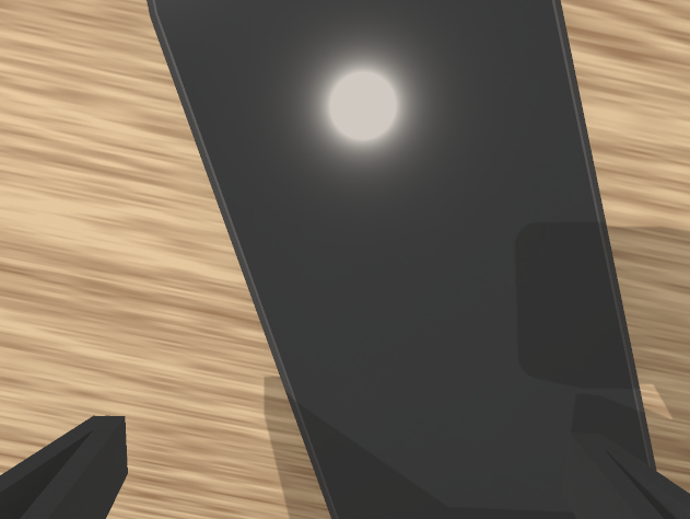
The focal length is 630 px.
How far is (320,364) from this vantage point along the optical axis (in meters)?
0.131

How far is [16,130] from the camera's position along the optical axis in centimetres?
12.7

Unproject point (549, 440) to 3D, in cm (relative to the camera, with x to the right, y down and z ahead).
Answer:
(4.3, 3.8, 13.5)

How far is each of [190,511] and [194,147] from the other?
86 mm

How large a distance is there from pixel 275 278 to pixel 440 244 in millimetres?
33

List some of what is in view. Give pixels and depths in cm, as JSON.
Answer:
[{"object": "phone", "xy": [412, 230], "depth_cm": 12.3}]

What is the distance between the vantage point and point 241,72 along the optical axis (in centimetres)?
11.5

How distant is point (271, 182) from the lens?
121 millimetres

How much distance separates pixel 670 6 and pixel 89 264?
126 mm

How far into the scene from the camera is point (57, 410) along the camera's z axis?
5.67 inches

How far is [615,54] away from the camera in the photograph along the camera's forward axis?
0.399 ft

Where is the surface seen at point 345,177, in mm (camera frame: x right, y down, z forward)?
(0, -16, 120)

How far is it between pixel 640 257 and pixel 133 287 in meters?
0.107

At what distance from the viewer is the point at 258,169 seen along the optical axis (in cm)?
12.0

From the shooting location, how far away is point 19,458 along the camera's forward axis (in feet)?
0.484
